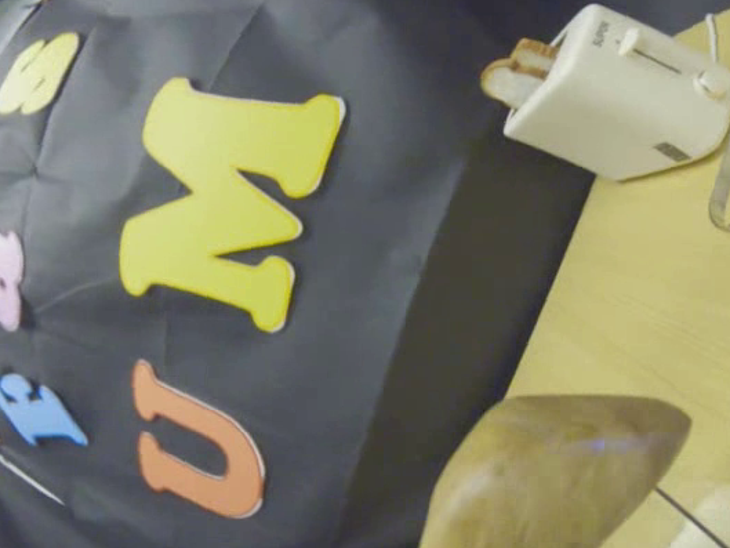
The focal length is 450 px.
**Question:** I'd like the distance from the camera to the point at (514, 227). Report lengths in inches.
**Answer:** 22.8 in

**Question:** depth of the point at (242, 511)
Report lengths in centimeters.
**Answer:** 75.6 cm

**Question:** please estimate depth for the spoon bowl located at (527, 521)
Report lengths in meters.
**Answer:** 0.057 m

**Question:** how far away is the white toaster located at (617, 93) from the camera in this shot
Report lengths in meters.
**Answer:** 0.304 m

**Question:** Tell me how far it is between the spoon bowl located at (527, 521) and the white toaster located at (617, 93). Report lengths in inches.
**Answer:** 14.6 in

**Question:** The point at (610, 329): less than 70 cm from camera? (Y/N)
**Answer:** Y

